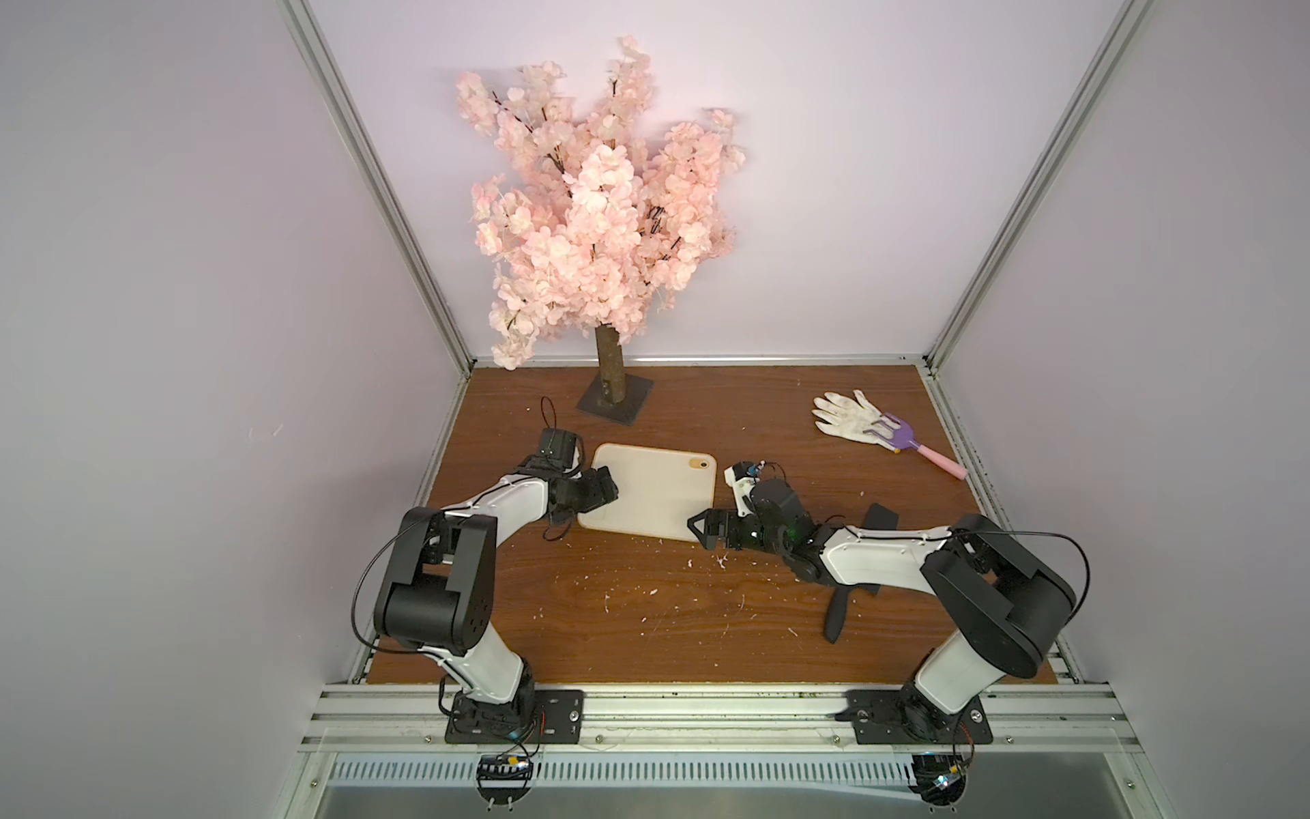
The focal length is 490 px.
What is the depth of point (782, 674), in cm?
79.2
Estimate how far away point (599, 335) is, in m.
1.00
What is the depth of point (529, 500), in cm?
64.4
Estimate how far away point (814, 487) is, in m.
1.02
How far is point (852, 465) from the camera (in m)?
1.05
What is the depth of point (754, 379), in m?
1.22
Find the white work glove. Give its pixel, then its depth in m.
(838, 416), 1.122 m
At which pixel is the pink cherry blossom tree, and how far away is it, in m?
(589, 257), 0.658 m
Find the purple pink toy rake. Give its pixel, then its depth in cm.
(903, 438), 106.8 cm
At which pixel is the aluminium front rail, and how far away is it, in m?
(705, 720), 0.760 m
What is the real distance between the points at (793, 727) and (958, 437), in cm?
73.4
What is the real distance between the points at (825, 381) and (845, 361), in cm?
12.4
